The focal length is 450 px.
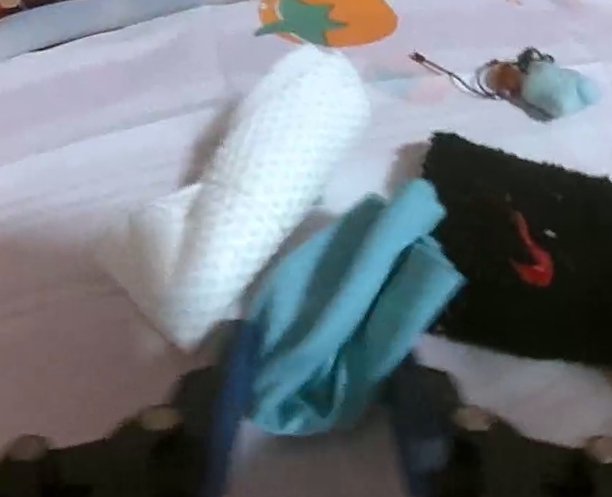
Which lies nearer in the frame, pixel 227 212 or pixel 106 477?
pixel 106 477

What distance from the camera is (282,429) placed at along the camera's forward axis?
106mm

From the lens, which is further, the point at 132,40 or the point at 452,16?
the point at 452,16

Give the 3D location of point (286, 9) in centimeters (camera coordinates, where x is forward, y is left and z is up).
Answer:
(25.7, 1.3, 15.2)

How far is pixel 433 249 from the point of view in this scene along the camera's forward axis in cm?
11.0

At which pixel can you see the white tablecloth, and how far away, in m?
[35,307], 0.137 m

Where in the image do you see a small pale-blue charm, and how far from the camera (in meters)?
(556, 90), 0.188 meters

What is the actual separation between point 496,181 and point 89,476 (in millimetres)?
149

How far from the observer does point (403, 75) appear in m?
0.21

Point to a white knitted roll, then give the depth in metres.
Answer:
(277, 189), 0.131 metres

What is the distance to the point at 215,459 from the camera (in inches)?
3.00

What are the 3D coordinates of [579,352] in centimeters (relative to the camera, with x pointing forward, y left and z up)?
(11.7, -8.4, -3.3)

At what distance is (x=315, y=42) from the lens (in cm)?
23.5

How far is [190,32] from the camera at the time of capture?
9.51 inches

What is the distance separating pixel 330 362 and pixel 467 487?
0.160 feet

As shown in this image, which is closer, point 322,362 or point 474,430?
point 474,430

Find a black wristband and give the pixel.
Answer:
(549, 255)

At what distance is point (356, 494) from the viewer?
0.343ft

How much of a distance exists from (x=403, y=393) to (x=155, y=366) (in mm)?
73

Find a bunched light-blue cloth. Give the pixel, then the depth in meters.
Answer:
(351, 307), 0.108 meters

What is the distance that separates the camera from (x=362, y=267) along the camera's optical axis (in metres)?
0.11

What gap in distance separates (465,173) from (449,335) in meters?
0.06
